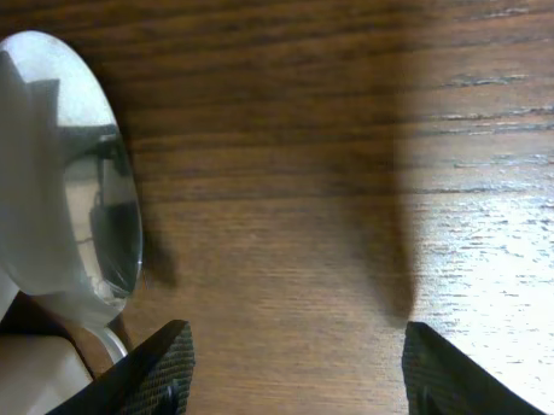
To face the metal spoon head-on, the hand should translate 5.0 cm left and 4.1 cm up.
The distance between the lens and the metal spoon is 8.1 cm.
